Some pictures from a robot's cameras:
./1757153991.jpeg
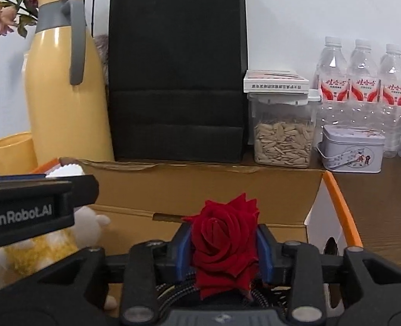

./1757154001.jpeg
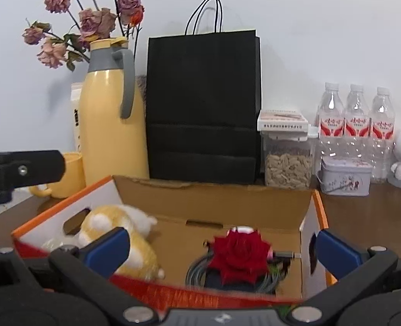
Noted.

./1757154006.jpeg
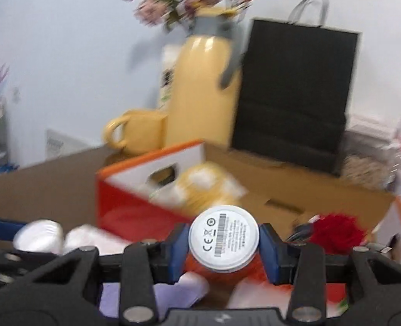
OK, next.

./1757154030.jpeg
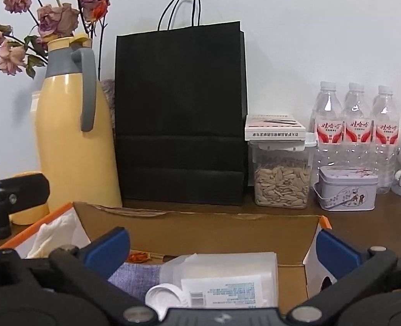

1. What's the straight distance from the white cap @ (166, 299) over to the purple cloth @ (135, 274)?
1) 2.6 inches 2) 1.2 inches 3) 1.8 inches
2
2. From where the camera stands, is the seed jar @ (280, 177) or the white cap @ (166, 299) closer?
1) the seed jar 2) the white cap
2
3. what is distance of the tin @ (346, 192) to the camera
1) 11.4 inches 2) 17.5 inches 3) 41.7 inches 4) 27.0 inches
2
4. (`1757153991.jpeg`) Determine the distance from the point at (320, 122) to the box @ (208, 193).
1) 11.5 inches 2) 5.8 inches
1
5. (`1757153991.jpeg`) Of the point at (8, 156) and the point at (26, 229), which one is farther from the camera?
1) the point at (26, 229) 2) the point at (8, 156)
2
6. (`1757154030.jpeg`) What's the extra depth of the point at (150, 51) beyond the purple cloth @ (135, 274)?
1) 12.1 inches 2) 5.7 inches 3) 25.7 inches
1
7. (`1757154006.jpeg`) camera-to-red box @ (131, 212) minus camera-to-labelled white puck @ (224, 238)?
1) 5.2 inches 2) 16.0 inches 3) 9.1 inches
1
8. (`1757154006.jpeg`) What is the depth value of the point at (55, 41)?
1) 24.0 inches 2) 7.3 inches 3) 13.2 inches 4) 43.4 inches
4
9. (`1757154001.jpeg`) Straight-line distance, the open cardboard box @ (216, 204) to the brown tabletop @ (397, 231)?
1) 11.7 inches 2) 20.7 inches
1
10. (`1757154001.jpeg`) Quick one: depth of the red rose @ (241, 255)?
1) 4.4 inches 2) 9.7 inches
2
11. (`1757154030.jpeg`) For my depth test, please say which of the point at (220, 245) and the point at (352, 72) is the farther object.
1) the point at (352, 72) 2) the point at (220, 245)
1
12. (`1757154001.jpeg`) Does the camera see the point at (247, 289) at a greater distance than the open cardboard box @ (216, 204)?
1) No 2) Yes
1
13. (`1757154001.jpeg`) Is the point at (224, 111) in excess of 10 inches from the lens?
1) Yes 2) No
1
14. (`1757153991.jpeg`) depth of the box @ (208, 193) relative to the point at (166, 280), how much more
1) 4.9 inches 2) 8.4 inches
2
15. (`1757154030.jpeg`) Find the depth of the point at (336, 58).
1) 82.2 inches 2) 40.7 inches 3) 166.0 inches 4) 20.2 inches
4
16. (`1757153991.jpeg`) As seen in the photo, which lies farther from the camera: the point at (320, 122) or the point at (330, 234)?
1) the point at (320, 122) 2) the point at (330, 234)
1
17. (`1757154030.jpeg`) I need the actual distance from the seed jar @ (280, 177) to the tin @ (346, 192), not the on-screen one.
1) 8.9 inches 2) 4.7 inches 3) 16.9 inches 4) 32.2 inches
2
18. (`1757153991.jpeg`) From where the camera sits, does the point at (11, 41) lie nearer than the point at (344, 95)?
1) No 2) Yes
1
